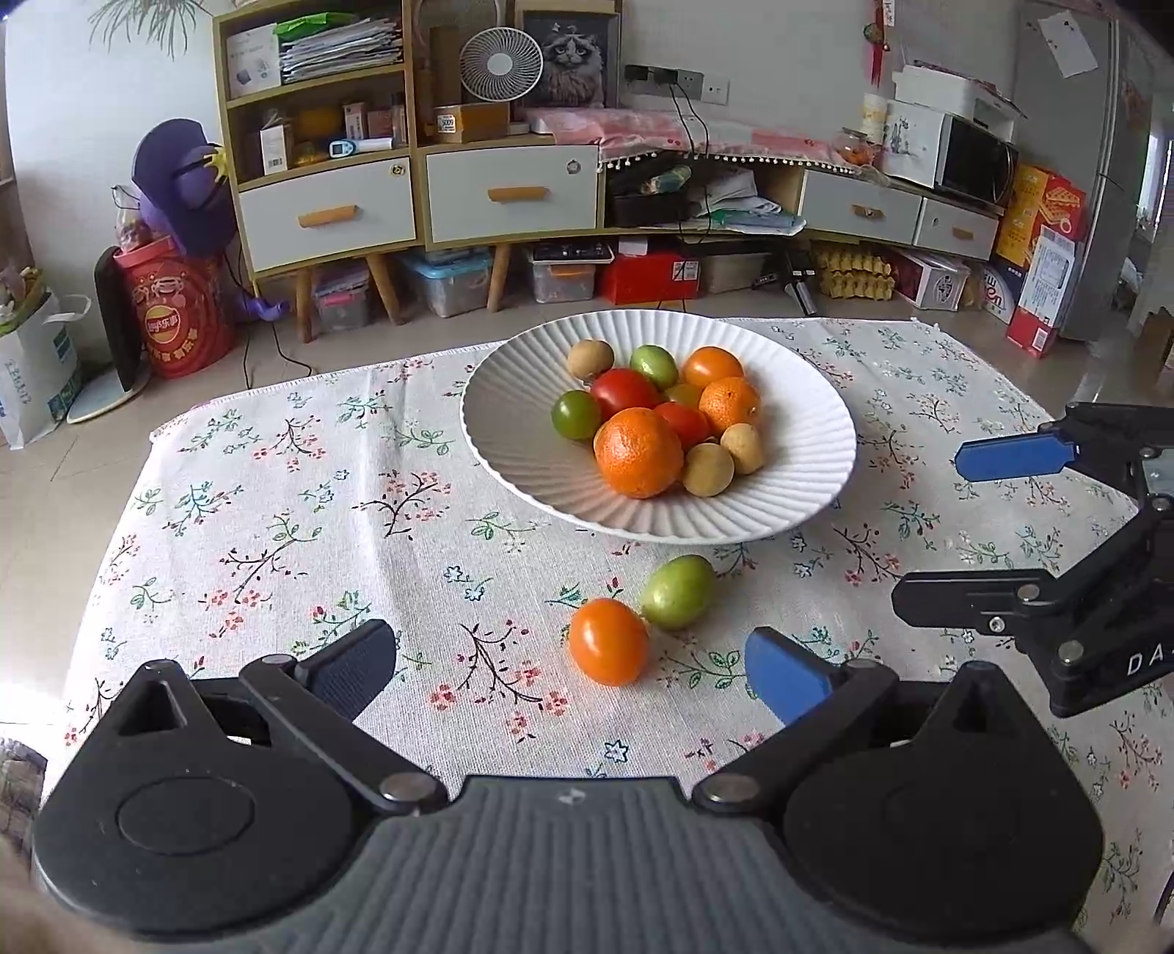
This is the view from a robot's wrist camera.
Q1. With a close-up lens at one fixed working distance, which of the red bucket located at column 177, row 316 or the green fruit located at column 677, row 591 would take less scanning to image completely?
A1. the green fruit

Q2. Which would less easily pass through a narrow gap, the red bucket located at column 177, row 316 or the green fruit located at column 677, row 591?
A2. the red bucket

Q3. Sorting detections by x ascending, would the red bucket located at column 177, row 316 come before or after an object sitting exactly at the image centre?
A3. before

